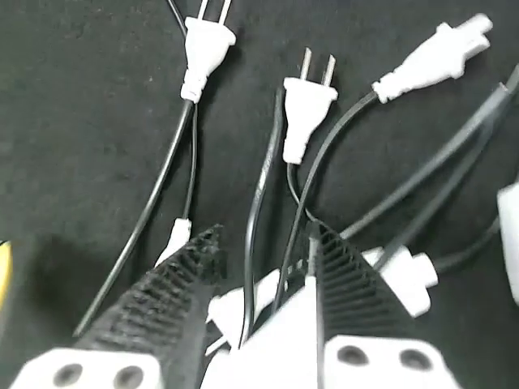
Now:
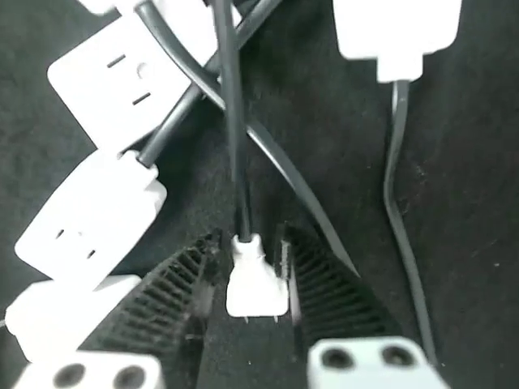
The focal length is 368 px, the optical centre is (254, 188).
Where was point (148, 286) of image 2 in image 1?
on the gripper
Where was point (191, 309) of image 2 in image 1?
on the gripper
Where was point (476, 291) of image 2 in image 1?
out of view
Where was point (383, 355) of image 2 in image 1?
on the gripper
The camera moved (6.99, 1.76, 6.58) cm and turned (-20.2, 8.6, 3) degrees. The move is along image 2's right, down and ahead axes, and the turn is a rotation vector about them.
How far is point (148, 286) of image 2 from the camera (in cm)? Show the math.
Match in image 1: it moves with the camera, so can't triangulate
Estimated depth ≈ 10.1 cm
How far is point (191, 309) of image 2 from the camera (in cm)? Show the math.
Match in image 1: it moves with the camera, so can't triangulate
Estimated depth ≈ 9.4 cm
